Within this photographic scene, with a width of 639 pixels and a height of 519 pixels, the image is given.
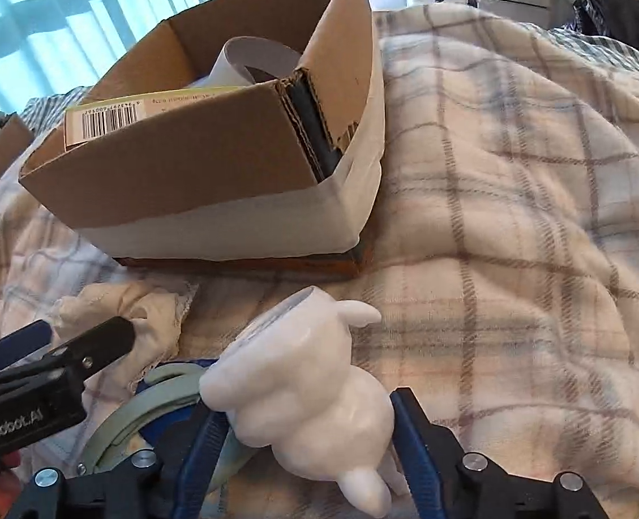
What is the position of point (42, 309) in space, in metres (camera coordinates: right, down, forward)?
(-0.220, 0.032, 0.213)

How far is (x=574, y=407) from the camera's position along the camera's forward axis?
9.3 cm

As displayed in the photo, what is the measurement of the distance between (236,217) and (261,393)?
3.16 inches

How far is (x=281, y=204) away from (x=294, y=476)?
103mm

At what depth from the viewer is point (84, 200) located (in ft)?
0.485

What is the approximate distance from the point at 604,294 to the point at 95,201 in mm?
258

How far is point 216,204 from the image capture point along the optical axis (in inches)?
5.29

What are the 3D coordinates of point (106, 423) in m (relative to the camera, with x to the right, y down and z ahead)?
(-0.092, 0.068, 0.118)

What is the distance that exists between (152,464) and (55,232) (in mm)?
301

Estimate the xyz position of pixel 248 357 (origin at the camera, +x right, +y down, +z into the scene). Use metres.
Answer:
(-0.018, 0.024, 0.083)

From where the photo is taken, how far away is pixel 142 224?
6.19 inches

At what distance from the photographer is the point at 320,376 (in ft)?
0.287

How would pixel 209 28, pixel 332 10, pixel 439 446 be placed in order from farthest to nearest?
1. pixel 209 28
2. pixel 332 10
3. pixel 439 446

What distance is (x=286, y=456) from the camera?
3.24 inches

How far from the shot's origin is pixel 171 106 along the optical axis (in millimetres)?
156

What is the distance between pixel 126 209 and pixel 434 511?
0.167 metres

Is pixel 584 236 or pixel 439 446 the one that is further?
pixel 584 236

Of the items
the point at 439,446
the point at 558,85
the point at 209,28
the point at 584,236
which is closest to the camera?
the point at 439,446

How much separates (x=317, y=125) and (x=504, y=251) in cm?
10.4

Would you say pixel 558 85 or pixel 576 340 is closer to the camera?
pixel 576 340

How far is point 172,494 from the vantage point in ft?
0.186

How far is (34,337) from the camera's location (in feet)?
0.519
